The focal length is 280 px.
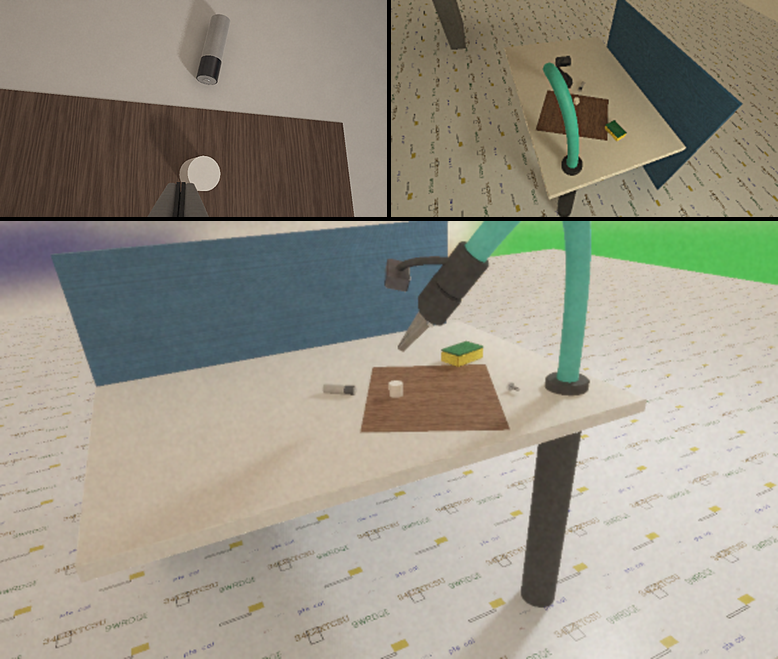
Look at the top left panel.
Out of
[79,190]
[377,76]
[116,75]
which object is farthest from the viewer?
[377,76]

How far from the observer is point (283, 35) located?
1.072ft

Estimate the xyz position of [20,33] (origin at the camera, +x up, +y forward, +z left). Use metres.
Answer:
(0.065, 0.242, 0.149)

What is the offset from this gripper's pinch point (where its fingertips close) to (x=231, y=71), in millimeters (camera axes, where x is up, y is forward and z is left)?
(79, 161, -45)

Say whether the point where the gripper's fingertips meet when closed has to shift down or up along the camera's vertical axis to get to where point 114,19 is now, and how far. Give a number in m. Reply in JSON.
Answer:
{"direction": "up", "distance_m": 0.126}

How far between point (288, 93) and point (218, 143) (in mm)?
103

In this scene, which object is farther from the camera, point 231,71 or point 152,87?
point 231,71

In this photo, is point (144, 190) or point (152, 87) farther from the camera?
point (152, 87)

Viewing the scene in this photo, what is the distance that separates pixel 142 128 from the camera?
25.1cm

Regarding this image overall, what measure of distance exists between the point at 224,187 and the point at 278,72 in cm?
14.1

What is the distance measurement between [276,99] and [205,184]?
0.131m

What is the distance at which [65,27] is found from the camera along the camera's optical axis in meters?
0.254

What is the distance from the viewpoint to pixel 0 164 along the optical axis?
0.213 meters

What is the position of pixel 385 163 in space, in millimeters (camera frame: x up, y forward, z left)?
(-63, 324, -221)

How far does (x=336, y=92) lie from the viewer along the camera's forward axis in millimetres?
329

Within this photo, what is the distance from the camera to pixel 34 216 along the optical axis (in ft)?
0.692

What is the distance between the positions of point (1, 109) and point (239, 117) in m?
0.207

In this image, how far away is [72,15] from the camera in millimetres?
259

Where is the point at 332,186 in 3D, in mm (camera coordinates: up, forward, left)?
(-82, 294, -145)

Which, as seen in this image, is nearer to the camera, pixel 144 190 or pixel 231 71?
pixel 144 190

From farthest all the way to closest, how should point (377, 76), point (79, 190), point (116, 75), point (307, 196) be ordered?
point (377, 76), point (307, 196), point (116, 75), point (79, 190)

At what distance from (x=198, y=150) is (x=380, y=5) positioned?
0.341 meters

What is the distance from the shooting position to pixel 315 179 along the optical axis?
0.290m

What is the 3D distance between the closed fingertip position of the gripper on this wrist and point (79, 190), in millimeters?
128

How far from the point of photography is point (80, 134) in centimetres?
23.5

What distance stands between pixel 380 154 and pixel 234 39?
215mm

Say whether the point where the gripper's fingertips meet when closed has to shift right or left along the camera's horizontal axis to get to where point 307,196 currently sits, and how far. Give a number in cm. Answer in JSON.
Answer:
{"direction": "right", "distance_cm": 12.1}
